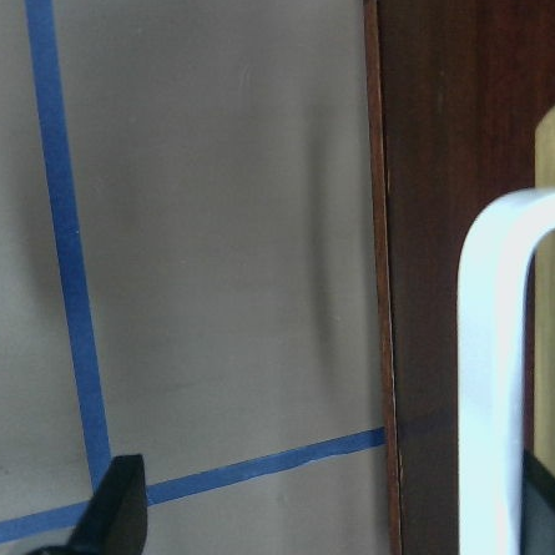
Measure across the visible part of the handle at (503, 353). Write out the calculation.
Physical span ~ 8.0 cm
Edge pixels: (459, 513), (549, 190)
Apparent span = sqrt((549 - 459)**2 + (513 - 190)**2) = 335 px
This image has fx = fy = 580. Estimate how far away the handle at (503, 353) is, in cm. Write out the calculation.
Depth = focal length * physical span / apparent span = 580 * 8.0 / 335 = 13.9 cm
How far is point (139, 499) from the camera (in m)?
0.139
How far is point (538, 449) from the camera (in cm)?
15.7
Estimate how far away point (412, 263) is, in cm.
26.1
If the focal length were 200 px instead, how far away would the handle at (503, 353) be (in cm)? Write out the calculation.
Depth = focal length * physical span / apparent span = 200 * 8.0 / 335 = 4.8 cm
